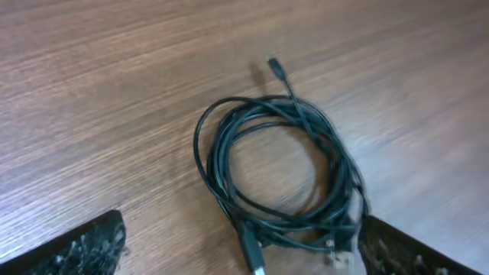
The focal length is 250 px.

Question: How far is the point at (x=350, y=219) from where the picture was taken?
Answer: Around 19.9 centimetres.

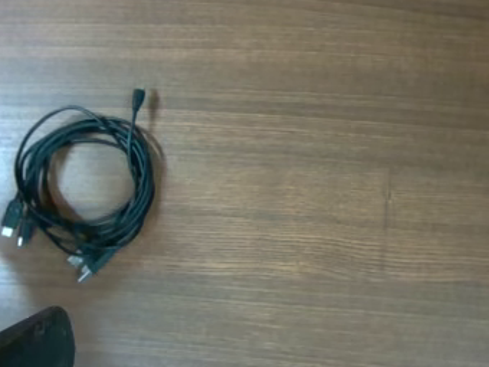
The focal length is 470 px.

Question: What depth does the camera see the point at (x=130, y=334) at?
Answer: Around 41.5 centimetres.

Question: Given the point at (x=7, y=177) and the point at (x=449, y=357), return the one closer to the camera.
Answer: The point at (x=449, y=357).

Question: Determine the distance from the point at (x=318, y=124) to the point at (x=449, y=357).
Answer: Around 23.3 centimetres.

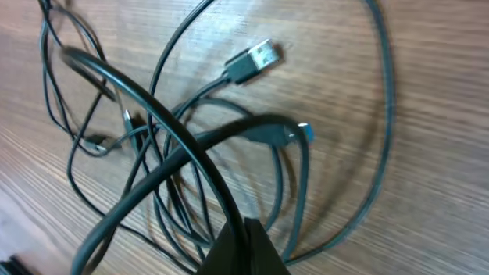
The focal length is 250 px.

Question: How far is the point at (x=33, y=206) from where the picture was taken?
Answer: Around 34.0 centimetres.

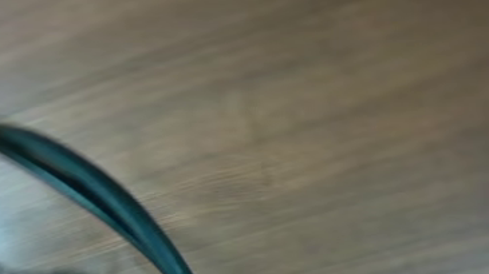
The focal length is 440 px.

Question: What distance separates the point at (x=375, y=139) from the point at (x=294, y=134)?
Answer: Around 6.9 centimetres.

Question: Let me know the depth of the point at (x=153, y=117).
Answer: Around 39.4 centimetres.

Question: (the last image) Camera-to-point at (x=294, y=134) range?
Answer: Around 38.3 centimetres.

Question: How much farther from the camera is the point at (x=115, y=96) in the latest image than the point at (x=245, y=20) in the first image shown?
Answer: 15.4 centimetres.

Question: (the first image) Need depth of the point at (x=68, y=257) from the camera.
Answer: Around 6.6 centimetres.

